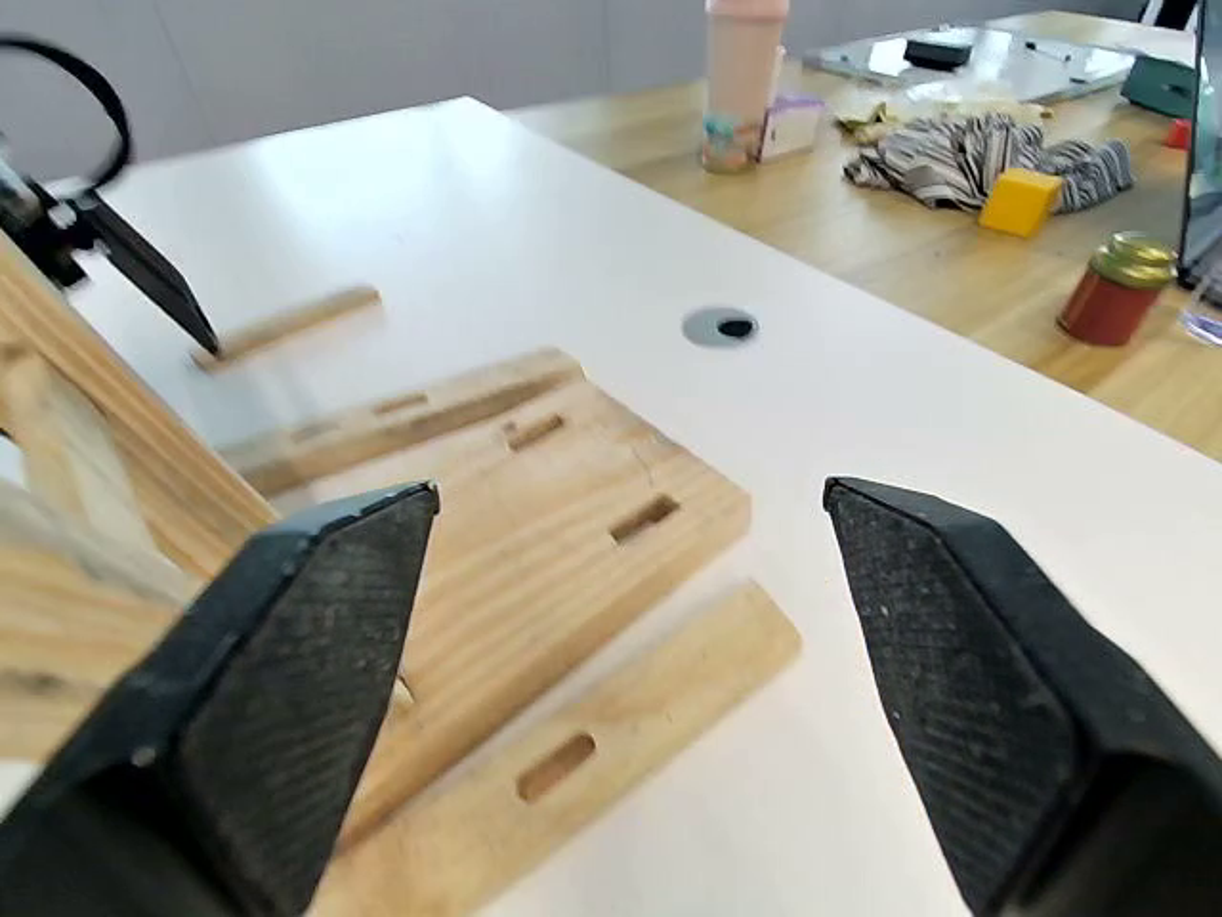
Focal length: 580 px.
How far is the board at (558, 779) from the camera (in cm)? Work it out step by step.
Real size ≈ 3.7 cm
Opposite edges: (527, 732), (587, 823)
Size in the image = sqrt((587 - 527)^2 + (823 - 732)^2) = 109 px
Distance = focal length * real size / size in the image = 580 * 3.7 / 109 = 19.7 cm
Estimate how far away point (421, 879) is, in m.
0.186
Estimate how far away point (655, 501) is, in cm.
28.3
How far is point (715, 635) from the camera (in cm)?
23.2
